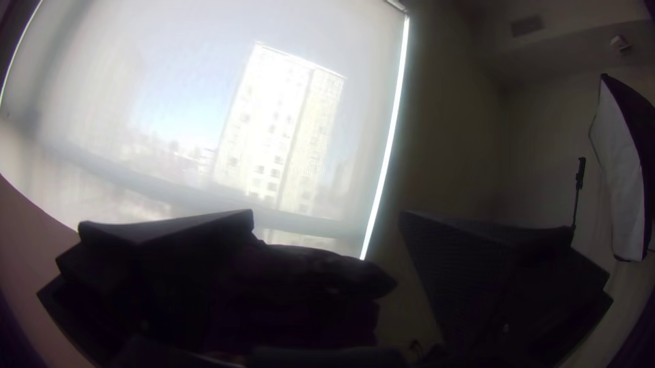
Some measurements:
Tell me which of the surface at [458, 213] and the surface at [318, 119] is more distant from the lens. surface at [458, 213]
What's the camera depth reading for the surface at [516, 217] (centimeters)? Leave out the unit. 103.9
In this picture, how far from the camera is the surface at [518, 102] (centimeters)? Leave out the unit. 115.7
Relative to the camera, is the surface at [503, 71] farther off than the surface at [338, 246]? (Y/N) Y.
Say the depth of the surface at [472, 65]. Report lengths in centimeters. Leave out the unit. 111.9
